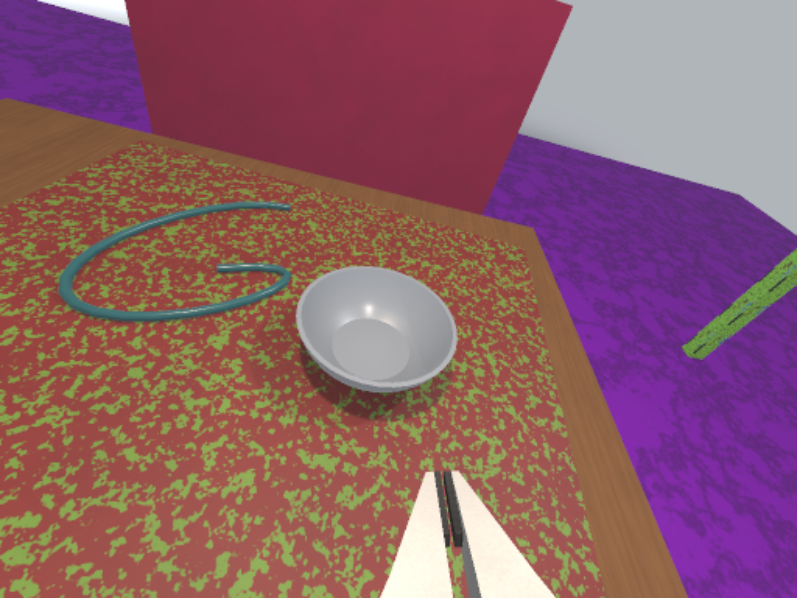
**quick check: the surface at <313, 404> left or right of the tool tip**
left

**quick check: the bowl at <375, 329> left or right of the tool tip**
left

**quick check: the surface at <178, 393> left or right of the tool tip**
left

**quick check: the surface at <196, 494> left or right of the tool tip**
left

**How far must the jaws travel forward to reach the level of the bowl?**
17.0cm

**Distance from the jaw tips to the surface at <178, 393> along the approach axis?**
9.9cm

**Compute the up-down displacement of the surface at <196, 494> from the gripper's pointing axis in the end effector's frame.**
5.3cm down

